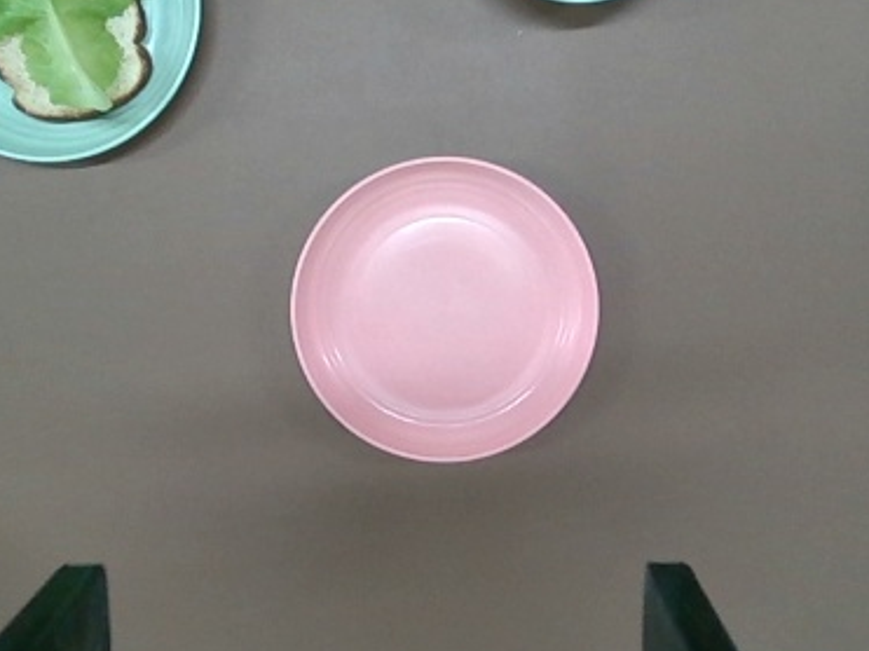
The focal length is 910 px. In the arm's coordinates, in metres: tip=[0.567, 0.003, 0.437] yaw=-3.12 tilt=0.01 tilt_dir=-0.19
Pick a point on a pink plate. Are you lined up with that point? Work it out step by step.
Pink plate: pixel (446, 300)
Where the gripper would land: (426, 279)
Gap right in the image ≈ 0.012 m
Gap up in the image ≈ -0.014 m
Image right, in the arm's axes = (cos(yaw), sin(yaw)) = (cos(-3.12), sin(-3.12)) = (-1.000, -0.022)
Image up, in the arm's axes = (-sin(yaw), cos(yaw)) = (0.022, -1.000)
Move = gap right · image right + gap up · image up = 0.012 · (-1.000, -0.022) + (-0.014) · (0.022, -1.000) = (-0.012, 0.014) m
Goal = tip + move = (0.567, 0.003) + (-0.012, 0.014) = (0.555, 0.017) m
Length of the move = √((-0.012)² + 0.014²) = 0.018 m
Lined up (within 0.02 m)? 0.018 < 0.02, so yes
